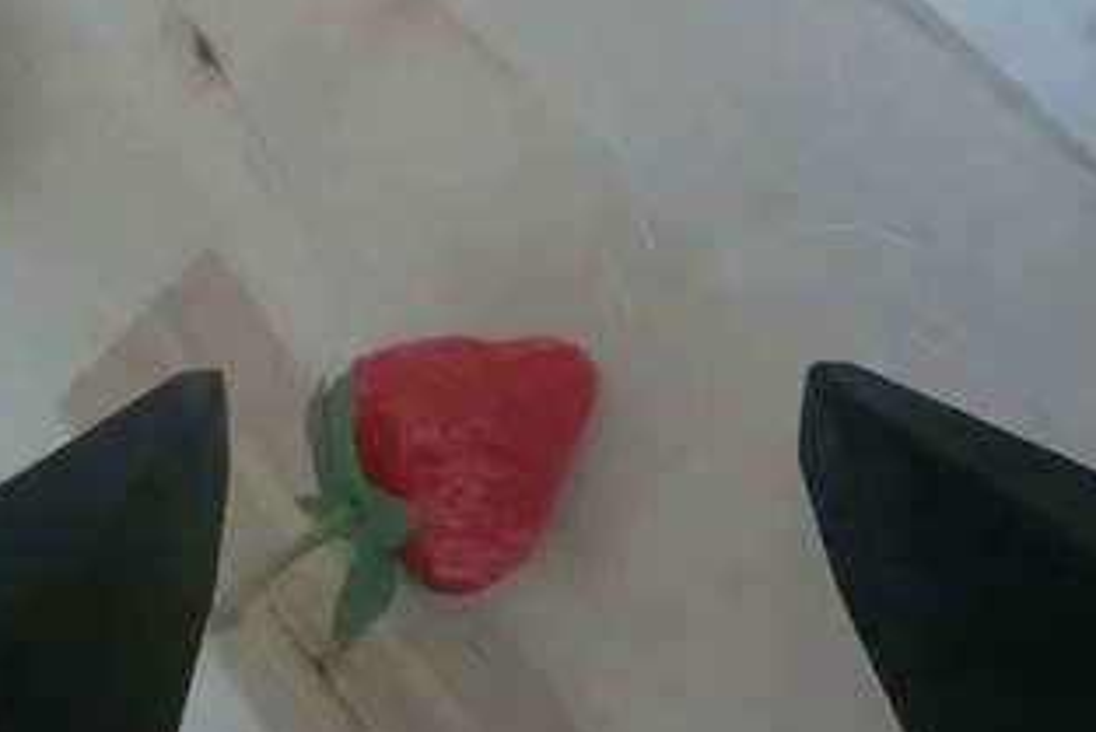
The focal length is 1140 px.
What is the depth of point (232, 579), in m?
0.168
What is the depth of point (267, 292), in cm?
17.1
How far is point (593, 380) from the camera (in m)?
0.149
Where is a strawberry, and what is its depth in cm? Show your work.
Location: (449, 422)
Edge pixels: (313, 447), (534, 546)
Apparent span = √((534 − 313)² + (546 − 447)²) = 242 px
True span ≈ 2.9 cm
Depth = focal length × true span / apparent span = 1140 × 2.9 / 242 = 13.7 cm
